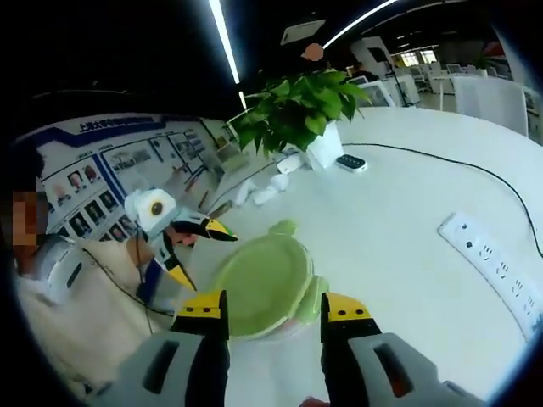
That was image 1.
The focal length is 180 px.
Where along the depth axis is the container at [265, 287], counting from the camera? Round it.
21 cm

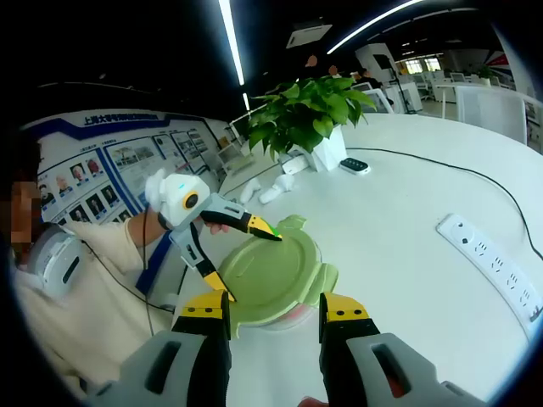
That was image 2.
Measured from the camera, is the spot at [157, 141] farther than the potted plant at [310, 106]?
yes

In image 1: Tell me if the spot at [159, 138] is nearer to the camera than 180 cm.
no

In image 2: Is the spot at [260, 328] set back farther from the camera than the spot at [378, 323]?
yes

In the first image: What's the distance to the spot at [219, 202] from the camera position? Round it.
83 cm

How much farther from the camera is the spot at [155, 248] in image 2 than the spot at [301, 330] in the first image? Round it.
147 cm

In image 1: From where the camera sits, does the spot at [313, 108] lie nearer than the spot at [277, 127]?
yes

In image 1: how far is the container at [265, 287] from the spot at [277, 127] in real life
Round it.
39 cm

